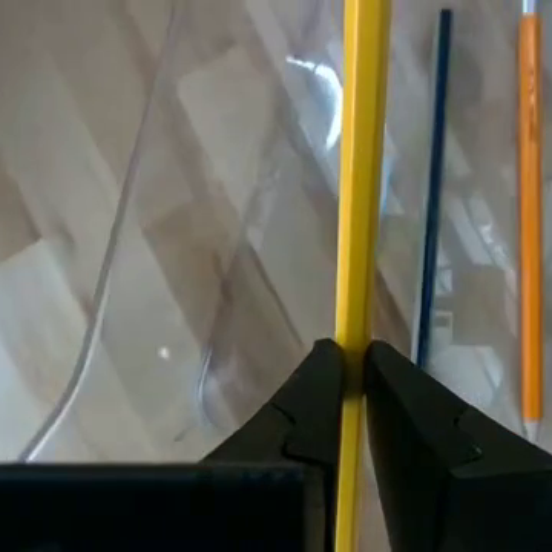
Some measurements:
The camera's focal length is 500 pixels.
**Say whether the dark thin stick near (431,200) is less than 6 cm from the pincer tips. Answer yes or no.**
No.

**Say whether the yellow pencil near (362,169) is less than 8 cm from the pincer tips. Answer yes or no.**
Yes.

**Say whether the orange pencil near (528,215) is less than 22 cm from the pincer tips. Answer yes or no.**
Yes.

